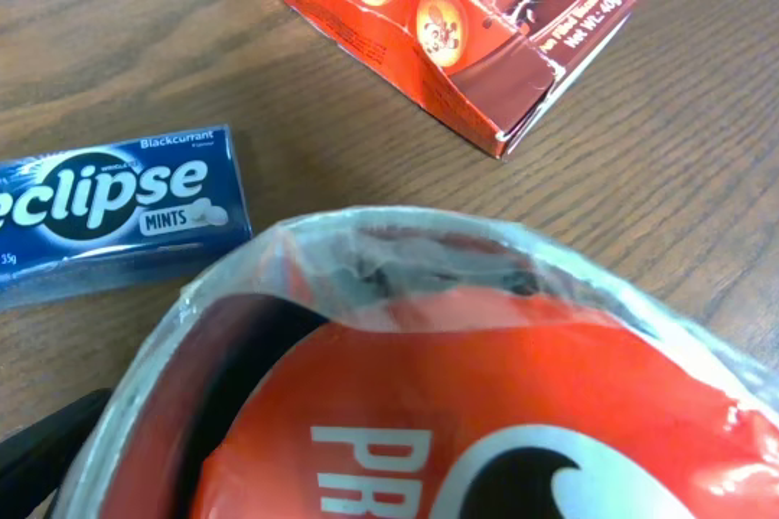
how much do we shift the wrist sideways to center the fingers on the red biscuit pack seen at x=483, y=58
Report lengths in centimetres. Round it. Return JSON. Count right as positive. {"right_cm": 4}
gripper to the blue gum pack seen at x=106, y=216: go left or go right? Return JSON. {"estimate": "left"}
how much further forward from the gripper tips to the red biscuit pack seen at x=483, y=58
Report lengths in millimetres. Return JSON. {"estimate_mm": 80}
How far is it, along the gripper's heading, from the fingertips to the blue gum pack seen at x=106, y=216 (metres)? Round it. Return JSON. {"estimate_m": 0.04}
